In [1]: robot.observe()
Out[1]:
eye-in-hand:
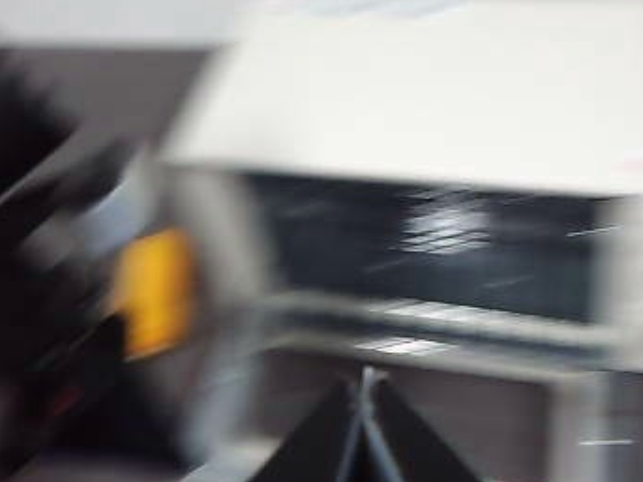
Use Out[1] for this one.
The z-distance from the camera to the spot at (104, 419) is 43.6 centimetres.
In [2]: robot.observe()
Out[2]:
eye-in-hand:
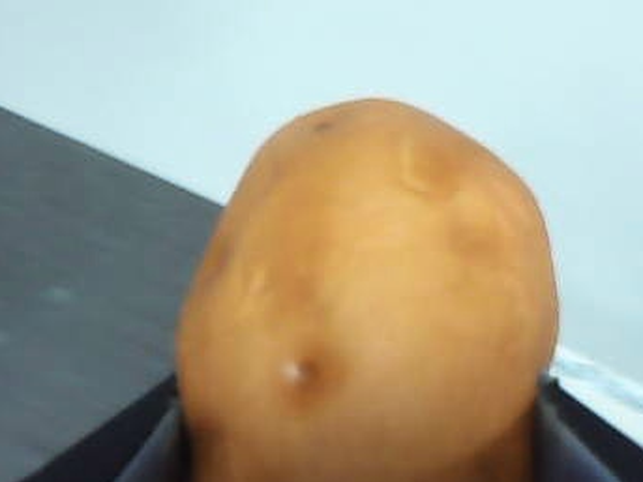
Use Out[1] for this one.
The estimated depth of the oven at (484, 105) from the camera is 53.8 centimetres.
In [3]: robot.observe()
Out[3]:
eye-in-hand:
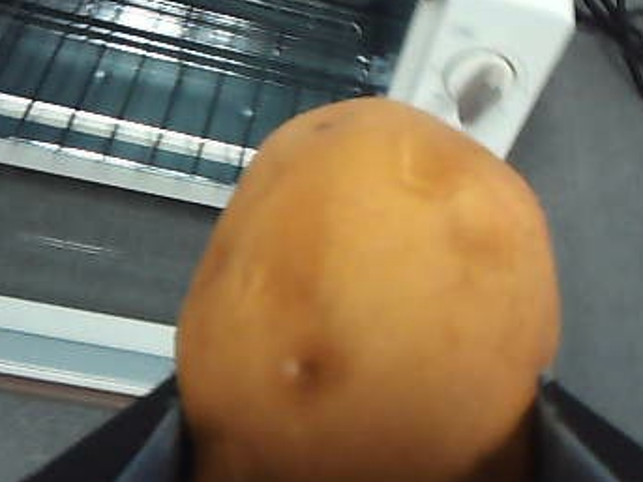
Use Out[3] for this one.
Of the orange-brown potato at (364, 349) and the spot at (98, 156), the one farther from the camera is the spot at (98, 156).
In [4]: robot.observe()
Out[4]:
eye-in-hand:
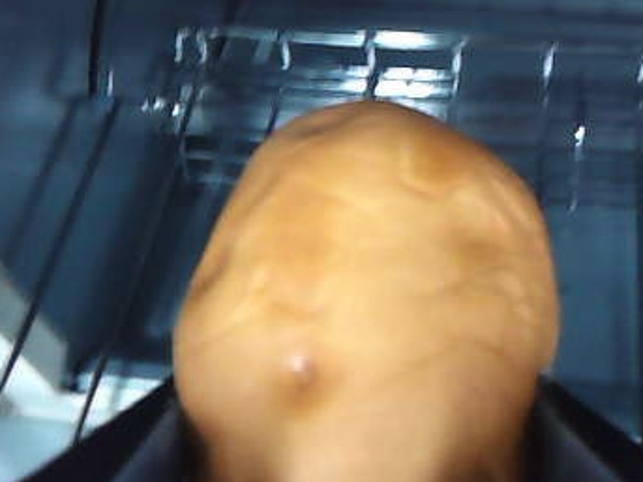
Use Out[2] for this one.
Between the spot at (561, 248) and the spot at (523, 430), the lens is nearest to the spot at (523, 430).
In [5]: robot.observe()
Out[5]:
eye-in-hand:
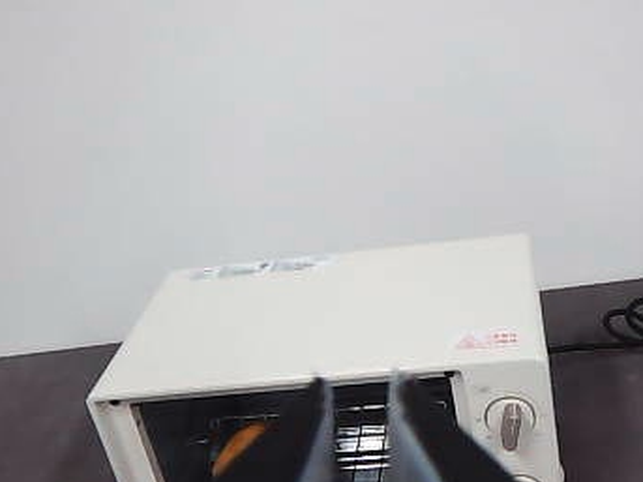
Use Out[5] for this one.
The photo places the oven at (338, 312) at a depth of 71.4 centimetres.
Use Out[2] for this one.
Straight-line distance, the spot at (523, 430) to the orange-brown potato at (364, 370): 2.9 centimetres.
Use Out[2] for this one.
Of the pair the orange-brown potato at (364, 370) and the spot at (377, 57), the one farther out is the spot at (377, 57).
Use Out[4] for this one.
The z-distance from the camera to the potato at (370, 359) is 10.4 centimetres.
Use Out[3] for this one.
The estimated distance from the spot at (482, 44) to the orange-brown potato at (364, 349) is 34.1 centimetres.
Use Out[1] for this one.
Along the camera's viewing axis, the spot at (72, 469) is 63.8 centimetres out.
